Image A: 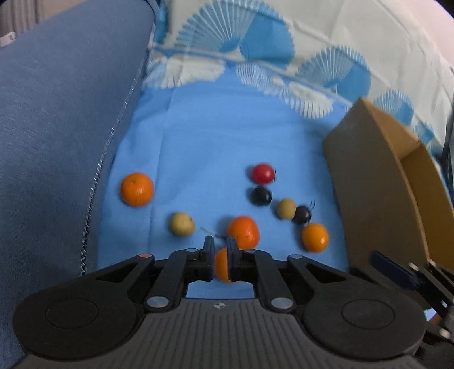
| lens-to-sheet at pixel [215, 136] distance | 31.8 centimeters |
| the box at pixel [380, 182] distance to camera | 24.0 centimeters |
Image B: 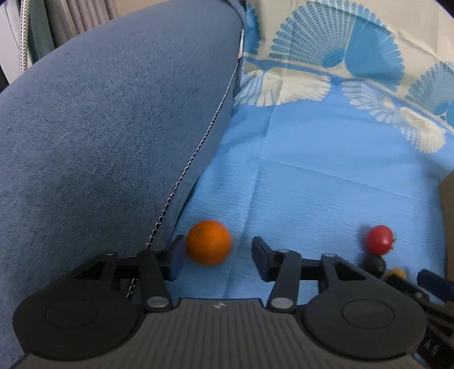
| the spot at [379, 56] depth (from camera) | 25.3 centimeters |
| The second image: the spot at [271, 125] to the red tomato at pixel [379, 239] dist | 19.2 centimeters |
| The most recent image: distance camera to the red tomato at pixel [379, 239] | 15.7 centimeters |
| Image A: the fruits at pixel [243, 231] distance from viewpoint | 22.3 centimeters |
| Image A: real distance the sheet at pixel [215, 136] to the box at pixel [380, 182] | 25.9 centimeters |
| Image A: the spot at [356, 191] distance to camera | 28.6 centimeters |
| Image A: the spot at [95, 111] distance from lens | 17.6 centimeters |
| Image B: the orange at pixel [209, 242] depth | 14.8 centimeters |
